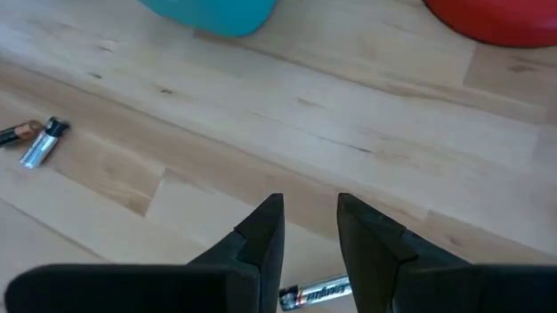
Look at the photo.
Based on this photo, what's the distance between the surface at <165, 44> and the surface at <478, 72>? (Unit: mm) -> 247 millimetres
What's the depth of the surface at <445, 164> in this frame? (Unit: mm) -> 191 millimetres
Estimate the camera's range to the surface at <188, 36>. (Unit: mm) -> 252 millimetres
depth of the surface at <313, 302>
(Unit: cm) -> 18.6 centimetres
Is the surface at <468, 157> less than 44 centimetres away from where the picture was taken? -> yes
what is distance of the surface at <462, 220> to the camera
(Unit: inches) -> 7.2 inches
